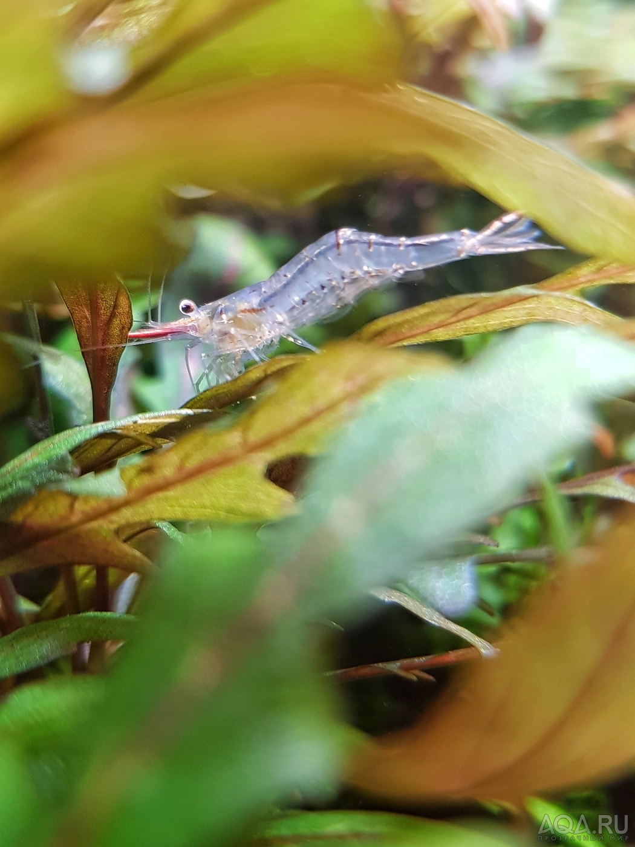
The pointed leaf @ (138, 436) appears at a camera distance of 0.046 m.
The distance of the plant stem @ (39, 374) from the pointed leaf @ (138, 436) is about 0.020 m.
